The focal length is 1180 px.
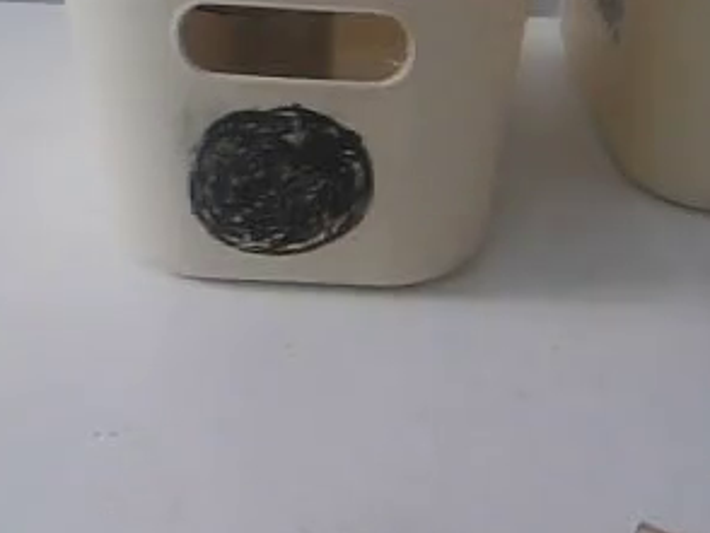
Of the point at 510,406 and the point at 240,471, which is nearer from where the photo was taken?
the point at 240,471

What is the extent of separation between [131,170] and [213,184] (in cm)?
3.1

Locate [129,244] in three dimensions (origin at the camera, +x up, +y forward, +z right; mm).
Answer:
(8, 466, -89)

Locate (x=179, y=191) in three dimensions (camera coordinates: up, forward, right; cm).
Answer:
(2.7, 43.0, -6.3)

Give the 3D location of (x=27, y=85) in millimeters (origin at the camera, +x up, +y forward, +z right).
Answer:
(92, 609, -166)

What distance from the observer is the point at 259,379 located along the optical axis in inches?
16.41

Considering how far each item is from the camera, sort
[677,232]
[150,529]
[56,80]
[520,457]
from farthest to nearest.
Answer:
1. [56,80]
2. [677,232]
3. [520,457]
4. [150,529]

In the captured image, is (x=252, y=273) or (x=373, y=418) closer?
(x=373, y=418)

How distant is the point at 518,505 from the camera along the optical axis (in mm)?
370

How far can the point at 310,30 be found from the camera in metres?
0.41

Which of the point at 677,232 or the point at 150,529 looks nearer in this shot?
the point at 150,529

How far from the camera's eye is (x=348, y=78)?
0.41m

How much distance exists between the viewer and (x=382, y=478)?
377 mm

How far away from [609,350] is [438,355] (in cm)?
6.6

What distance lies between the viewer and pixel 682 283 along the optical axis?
48.8cm

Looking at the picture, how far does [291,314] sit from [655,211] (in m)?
0.19

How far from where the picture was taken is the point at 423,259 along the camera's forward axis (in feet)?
1.51

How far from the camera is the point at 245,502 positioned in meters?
0.36

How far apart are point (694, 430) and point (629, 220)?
0.14 metres

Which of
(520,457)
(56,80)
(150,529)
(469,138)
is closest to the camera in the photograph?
(150,529)

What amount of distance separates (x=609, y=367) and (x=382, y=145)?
11.7cm

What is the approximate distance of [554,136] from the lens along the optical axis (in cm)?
59.9

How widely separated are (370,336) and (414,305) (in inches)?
1.10
